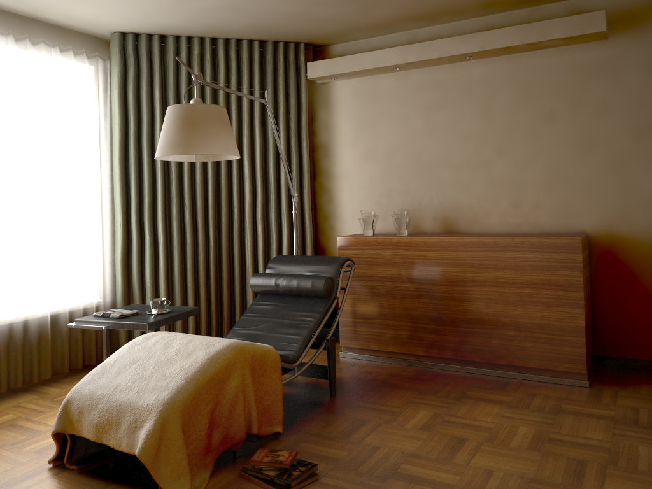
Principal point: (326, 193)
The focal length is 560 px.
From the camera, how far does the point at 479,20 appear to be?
162 inches

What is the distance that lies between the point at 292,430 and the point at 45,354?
6.27ft

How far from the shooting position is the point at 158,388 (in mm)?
2344

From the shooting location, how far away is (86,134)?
13.4 feet

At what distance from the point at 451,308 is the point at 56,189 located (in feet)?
9.22

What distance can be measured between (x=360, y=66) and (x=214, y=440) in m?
2.89

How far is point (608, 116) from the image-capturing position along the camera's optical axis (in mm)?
3690

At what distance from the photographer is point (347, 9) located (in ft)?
12.7

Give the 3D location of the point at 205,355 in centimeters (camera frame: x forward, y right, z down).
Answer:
(250, -53, 72)

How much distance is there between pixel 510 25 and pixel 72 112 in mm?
3173

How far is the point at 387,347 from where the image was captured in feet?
13.1

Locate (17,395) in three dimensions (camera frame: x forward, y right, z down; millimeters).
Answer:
(3528, -1936, 1266)

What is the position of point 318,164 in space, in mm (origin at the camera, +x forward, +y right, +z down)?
(4790, -62, -250)

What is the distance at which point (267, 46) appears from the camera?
4.54 metres

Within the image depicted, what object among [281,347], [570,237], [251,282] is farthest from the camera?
[251,282]

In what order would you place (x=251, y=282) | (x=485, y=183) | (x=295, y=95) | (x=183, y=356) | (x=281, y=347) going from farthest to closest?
(x=295, y=95)
(x=485, y=183)
(x=251, y=282)
(x=281, y=347)
(x=183, y=356)

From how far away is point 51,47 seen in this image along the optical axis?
3851 millimetres

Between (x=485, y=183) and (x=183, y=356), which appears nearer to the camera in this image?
(x=183, y=356)

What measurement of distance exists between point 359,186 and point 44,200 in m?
2.32

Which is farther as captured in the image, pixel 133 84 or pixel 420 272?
pixel 133 84

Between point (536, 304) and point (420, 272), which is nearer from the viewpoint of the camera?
point (536, 304)

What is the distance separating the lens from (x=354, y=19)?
13.4ft

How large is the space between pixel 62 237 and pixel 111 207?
1.57 ft
